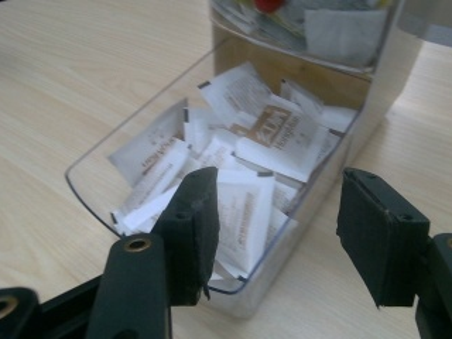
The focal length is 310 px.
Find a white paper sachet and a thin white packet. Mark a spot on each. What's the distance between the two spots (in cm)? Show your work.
White paper sachet: at (281, 144), depth ≈ 19.6 cm
Thin white packet: at (235, 93), depth ≈ 22.7 cm
Gap across the image ≈ 5.1 cm
Depth gap = 22.7 − 19.6 = 3.1 cm
Straight-line distance = √(gap across the image² + depth gap²) = √(5.1² + 3.1²) = 6.0 cm
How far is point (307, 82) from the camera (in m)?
0.219
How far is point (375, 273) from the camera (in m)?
0.079
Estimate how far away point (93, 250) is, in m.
0.203
